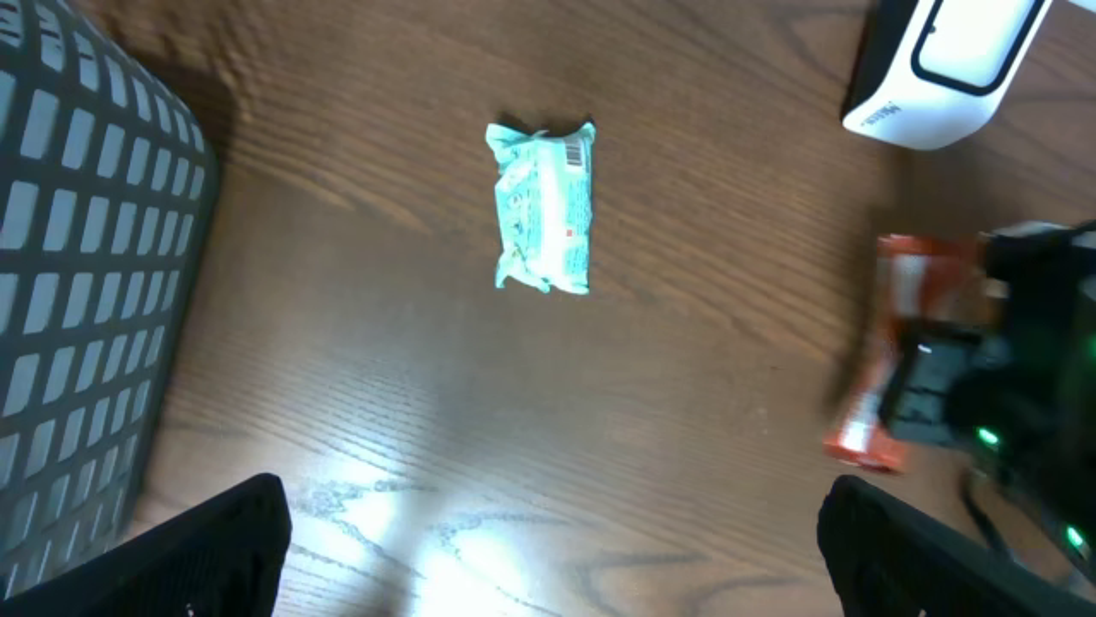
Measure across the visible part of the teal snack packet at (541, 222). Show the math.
Real span ≈ 11.4 cm
Edge pixels: (541, 131), (541, 290)
Apparent span = 290 − 131 = 159 px
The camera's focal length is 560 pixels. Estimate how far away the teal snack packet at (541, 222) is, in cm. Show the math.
Depth = focal length × real span ÷ apparent span = 560 × 11.4 ÷ 159 = 40.2 cm
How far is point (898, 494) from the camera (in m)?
0.465
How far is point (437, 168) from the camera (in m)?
0.417
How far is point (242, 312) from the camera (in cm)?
40.7
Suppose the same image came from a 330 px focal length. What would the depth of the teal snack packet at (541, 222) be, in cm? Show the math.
Depth = focal length × real span ÷ apparent span = 330 × 11.4 ÷ 159 = 23.7 cm
